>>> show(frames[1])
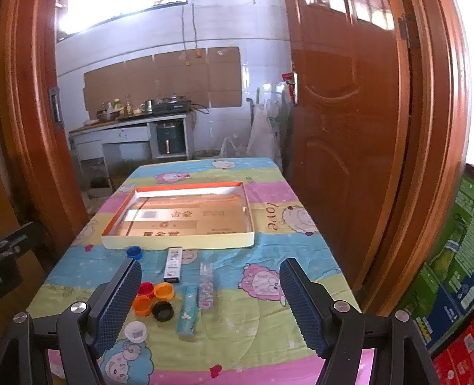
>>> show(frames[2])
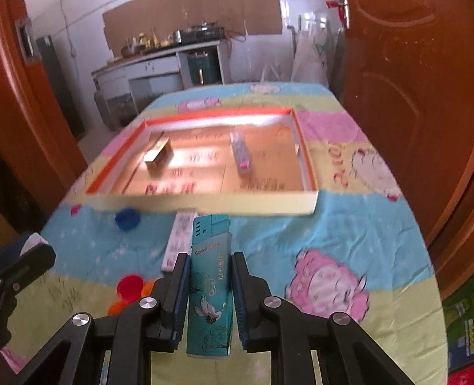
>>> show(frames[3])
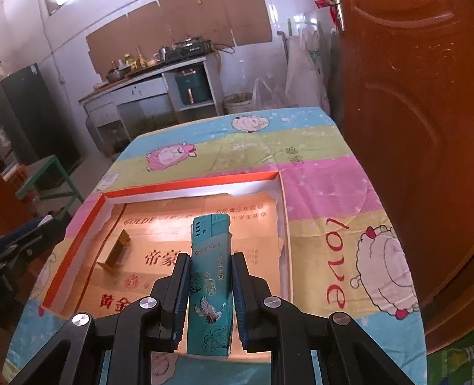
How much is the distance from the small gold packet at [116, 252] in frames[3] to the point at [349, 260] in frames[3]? About 0.289 m.
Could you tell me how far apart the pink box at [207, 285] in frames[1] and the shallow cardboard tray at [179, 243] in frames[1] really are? My estimate is 0.115 m.
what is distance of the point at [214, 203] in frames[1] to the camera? Estimated at 0.549 m.
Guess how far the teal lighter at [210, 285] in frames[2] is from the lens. Close to 0.106 m.
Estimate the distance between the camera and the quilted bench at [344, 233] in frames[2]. It's 0.217 m away.
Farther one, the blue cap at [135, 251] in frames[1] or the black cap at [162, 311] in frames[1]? The blue cap lies farther out.
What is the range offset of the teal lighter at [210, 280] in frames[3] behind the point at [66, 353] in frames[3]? 0.067 m farther.
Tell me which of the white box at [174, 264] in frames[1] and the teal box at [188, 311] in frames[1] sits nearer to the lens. I'd say the teal box.
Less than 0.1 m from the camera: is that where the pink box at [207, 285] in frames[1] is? No.
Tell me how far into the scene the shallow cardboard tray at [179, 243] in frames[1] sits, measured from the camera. Close to 0.390 m.
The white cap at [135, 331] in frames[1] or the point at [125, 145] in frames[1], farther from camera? The point at [125, 145] in frames[1] is the more distant one.
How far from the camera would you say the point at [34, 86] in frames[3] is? 1.537 m from the camera.
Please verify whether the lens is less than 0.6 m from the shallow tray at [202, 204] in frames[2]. Yes.
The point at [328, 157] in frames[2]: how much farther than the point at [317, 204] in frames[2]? Estimated 0.071 m.
